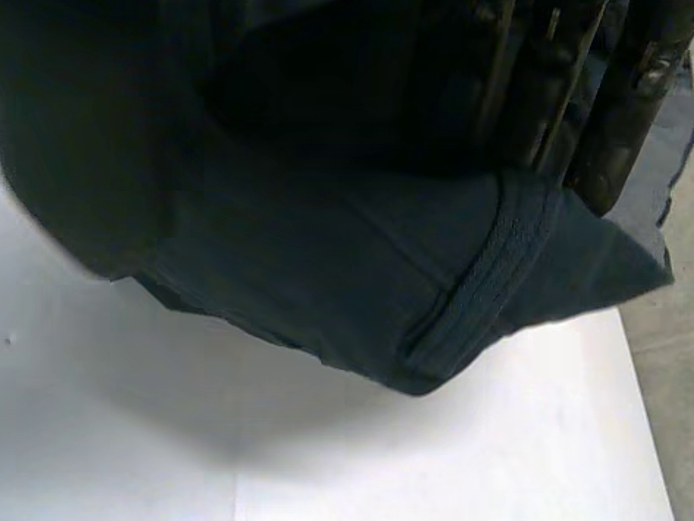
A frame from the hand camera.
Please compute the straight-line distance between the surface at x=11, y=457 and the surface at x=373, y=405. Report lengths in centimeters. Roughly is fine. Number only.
15
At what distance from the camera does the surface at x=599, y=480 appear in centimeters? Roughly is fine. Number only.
43
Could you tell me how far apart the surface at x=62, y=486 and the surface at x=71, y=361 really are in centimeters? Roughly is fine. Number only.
3
